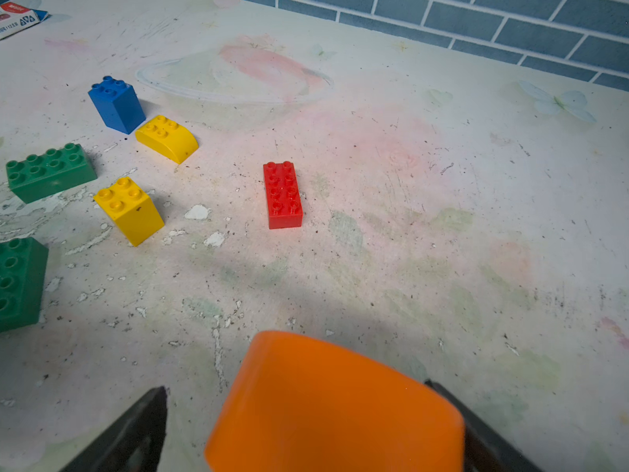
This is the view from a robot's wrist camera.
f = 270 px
1. Can you tell how far the small green brick near (5, 307) is from the camera (metres)? Roughly is fine.
0.19 metres
2. Whether the small green brick near (5, 307) is to the gripper's right. Yes or no?
No
